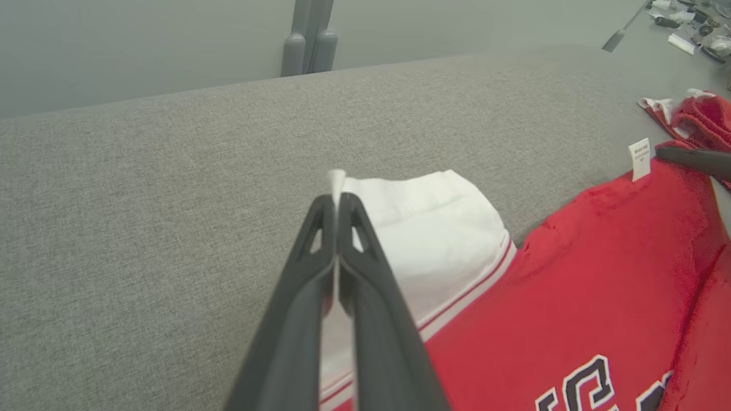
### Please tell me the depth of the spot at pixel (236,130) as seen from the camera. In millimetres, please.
282 mm.

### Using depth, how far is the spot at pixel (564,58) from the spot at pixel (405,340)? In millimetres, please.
606 mm.

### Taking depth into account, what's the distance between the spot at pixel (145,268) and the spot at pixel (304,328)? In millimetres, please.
171 mm.

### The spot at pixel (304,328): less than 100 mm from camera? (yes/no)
Yes.

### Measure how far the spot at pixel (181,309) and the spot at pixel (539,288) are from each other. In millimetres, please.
227 mm.

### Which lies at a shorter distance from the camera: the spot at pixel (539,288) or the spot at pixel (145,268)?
The spot at pixel (145,268).

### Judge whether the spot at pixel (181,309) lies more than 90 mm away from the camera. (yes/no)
Yes.

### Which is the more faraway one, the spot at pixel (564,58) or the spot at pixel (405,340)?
The spot at pixel (564,58).

